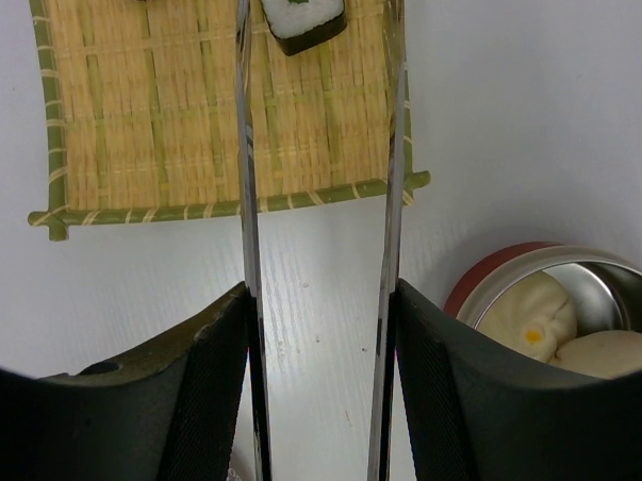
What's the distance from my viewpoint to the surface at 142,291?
10.4 inches
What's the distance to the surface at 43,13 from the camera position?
9.5 inches
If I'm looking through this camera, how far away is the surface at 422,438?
4.0 inches
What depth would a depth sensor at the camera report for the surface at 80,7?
9.5 inches
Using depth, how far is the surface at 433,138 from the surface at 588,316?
5.4 inches
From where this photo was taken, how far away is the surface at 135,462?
2.4 inches
